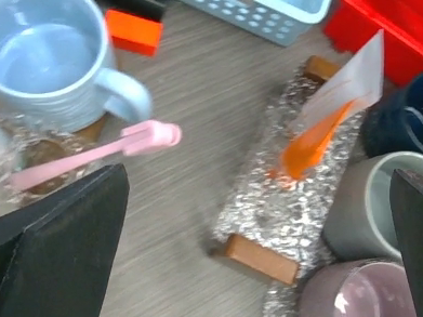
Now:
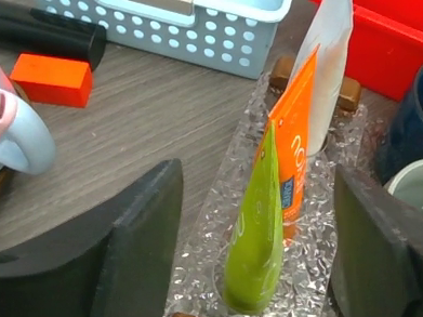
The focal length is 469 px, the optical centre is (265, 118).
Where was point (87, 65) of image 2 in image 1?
[160, 26]
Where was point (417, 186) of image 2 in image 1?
[389, 165]
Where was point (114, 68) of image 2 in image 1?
[175, 23]
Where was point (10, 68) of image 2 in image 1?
hidden
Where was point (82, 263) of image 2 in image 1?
on the gripper
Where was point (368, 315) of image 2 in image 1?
on the gripper
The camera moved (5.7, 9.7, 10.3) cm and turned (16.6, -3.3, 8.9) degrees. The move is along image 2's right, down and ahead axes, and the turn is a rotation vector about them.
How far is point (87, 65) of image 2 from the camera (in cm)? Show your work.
In image 1: (160, 26)
Lens distortion: small
Without the rotation = (160, 26) rotated by (-16.6, 3.3, -8.9) degrees = (187, 178)
Parallax in y = 178 - 65 = 113 px
Pixels from centre = 178 - 118 = 60 px
Depth = (focal length * move down - pixels from centre * move ahead) / parallax = (469 * 9.7 - 60 * 10.3) / 113 = (4549.3 - 618) / 113 = 3931.3 / 113 = 34.8 cm
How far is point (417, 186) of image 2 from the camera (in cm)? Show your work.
In image 1: (389, 165)
Lens distortion: small
Without the rotation = (389, 165) rotated by (-16.6, 3.3, -8.9) degrees = (446, 288)
Parallax in y = 288 - 186 = 102 px
Pixels from centre = 288 - 118 = 170 px
Depth = (focal length * move down - pixels from centre * move ahead) / parallax = (469 * 9.7 - 170 * 10.3) / 102 = (4549.3 - 1751) / 102 = 2798.3 / 102 = 27.4 cm
